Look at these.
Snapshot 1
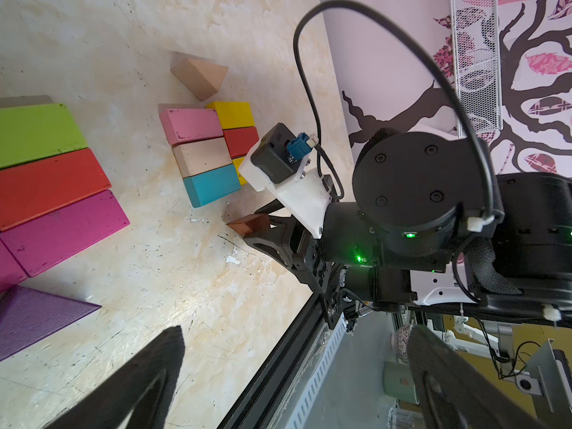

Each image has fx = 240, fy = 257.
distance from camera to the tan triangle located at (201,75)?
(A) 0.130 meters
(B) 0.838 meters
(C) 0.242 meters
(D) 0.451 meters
(C) 0.242 meters

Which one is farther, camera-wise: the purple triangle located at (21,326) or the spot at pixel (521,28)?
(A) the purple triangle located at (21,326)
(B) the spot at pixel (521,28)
(B) the spot at pixel (521,28)

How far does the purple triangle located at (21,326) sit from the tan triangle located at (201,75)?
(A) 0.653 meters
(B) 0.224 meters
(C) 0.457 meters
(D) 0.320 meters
(B) 0.224 meters

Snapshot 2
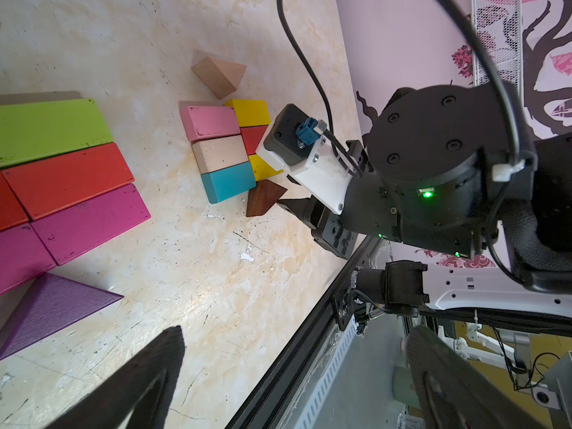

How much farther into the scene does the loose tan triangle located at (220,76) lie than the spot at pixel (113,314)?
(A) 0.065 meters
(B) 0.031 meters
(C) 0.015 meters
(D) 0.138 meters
(A) 0.065 meters

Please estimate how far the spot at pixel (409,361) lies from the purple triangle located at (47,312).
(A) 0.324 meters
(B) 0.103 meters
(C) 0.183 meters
(C) 0.183 meters

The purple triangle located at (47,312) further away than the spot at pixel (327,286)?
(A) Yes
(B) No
(B) No

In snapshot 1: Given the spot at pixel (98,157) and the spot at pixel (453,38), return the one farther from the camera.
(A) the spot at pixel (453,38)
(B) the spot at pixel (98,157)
(A) the spot at pixel (453,38)

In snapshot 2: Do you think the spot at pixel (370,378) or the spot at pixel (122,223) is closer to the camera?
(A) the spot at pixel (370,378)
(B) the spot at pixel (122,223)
(B) the spot at pixel (122,223)

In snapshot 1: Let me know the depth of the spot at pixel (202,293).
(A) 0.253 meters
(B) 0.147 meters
(A) 0.253 meters

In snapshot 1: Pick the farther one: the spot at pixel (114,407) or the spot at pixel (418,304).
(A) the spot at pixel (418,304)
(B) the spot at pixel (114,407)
(A) the spot at pixel (418,304)

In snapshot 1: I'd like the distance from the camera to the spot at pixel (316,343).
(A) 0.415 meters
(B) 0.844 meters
(A) 0.415 meters

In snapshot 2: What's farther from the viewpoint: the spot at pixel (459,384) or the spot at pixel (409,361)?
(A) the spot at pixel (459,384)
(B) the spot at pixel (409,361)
(B) the spot at pixel (409,361)

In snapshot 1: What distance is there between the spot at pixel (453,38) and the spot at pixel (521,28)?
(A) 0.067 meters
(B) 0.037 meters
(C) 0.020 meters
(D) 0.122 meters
(D) 0.122 meters

